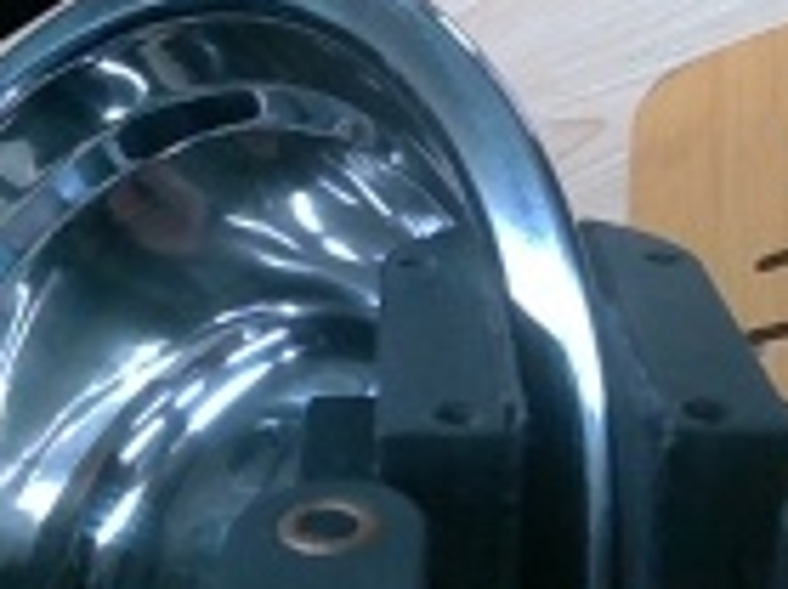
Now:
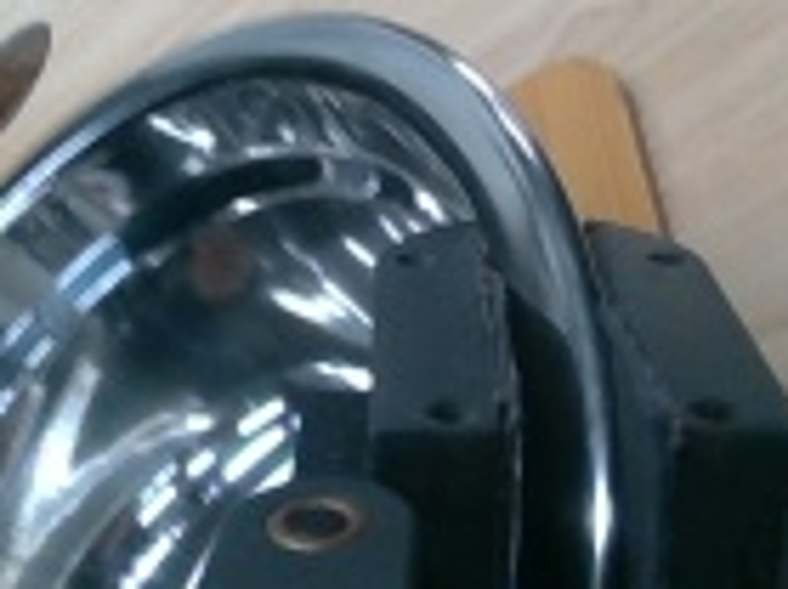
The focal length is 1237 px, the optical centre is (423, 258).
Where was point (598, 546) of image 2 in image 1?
moved
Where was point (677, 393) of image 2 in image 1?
on the gripper
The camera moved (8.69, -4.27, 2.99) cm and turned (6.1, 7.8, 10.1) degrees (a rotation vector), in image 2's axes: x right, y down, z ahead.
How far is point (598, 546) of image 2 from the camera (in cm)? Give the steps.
In image 1: it moved, so can't triangulate
Estimated depth ≈ 8.3 cm
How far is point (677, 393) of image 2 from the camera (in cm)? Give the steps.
In image 1: it moves with the camera, so can't triangulate
Estimated depth ≈ 8.1 cm
